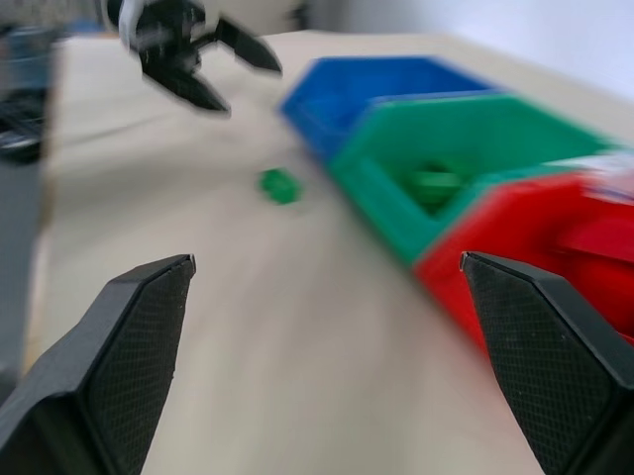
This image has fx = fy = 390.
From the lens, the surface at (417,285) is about 24.9 cm away.
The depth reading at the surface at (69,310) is 21.7 cm.
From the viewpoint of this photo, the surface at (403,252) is 24.3 cm away.
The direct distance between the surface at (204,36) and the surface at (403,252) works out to 25.4 cm.
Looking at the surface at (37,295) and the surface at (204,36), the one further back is the surface at (204,36).
